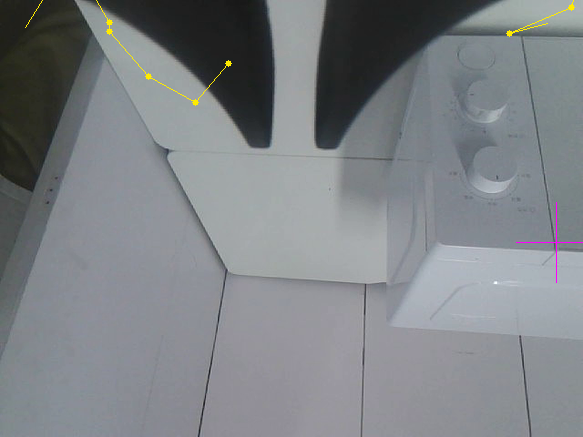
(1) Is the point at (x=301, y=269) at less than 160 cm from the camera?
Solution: yep
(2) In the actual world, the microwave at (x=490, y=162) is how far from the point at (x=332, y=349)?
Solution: Roughly 76.2 cm in a straight line.
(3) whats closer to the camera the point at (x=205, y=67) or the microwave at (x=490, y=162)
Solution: The closer one is the point at (x=205, y=67).
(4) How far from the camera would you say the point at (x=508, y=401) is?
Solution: I'd say 97.2 cm.
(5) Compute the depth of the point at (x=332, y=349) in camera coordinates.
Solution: Its depth is about 106.5 cm.
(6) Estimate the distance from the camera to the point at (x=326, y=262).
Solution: It's roughly 108.1 cm from the lens.
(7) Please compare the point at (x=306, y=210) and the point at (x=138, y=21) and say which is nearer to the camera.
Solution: The point at (x=138, y=21) is closer.
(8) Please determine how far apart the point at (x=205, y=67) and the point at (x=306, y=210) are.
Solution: About 77.7 cm, straight-line.
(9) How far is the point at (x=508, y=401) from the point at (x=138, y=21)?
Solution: approx 109.4 cm
